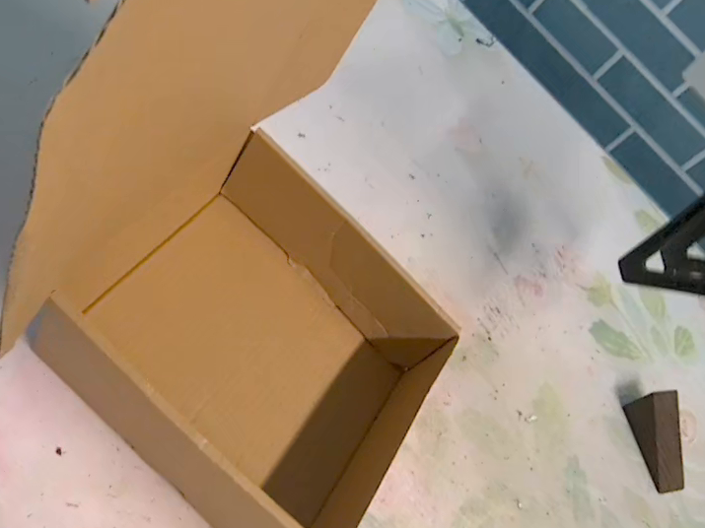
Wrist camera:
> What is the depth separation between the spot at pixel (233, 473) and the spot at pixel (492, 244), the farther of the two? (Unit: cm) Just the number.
24
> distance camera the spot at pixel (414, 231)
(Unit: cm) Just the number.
46
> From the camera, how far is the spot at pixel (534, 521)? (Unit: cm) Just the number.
40
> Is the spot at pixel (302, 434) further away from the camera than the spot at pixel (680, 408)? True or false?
False
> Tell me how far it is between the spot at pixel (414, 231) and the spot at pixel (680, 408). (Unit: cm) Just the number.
25
